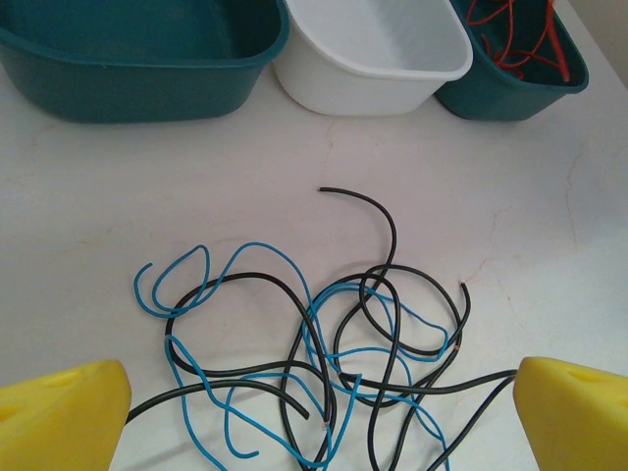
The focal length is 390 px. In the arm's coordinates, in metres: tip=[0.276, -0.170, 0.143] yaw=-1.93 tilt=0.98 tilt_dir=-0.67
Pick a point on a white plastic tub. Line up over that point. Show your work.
White plastic tub: at (404, 54)
Spot straight below the gripper: (227, 404)
Gap right in the picture: about 0.138 m
Gap up in the picture: about 0.306 m
Picture right, in the arm's axes = (cos(yaw), sin(yaw)) = (cos(-1.93), sin(-1.93)) = (-0.352, -0.936)
Picture up, in the arm's axes = (-sin(yaw), cos(yaw)) = (0.936, -0.352)
Move = gap right * picture right + gap up * picture up = 0.138 * (-0.352, -0.936) + 0.306 * (0.936, -0.352) = (0.238, -0.237) m
New position = tip + move = (0.276, -0.170) + (0.238, -0.237) = (0.514, -0.407) m
Length of the move = sqrt(0.238^2 + (-0.237)^2) = 0.336 m
Lined up to begin with (within 0.02 m)? 0.336 >= 0.02, so no
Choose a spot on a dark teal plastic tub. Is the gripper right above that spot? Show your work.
Dark teal plastic tub: at (92, 61)
Spot straight below the gripper: (227, 404)
Gap right in the picture: about -0.086 m
Gap up in the picture: about 0.141 m
Picture right, in the arm's axes = (cos(yaw), sin(yaw)) = (cos(-1.93), sin(-1.93)) = (-0.352, -0.936)
Picture up, in the arm's axes = (-sin(yaw), cos(yaw)) = (0.936, -0.352)
Move = gap right * picture right + gap up * picture up = -0.086 * (-0.352, -0.936) + 0.141 * (0.936, -0.352) = (0.162, 0.031) m
New position = tip + move = (0.276, -0.170) + (0.162, 0.031) = (0.438, -0.139) m
Length of the move = sqrt(0.162^2 + 0.031^2) = 0.165 m
Lined up (within 0.02 m)? 0.165 >= 0.02, so no
